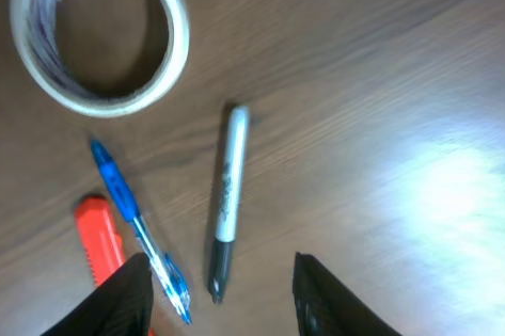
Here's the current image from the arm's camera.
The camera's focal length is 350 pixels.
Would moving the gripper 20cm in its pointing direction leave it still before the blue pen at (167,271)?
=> No
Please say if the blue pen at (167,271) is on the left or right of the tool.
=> Left
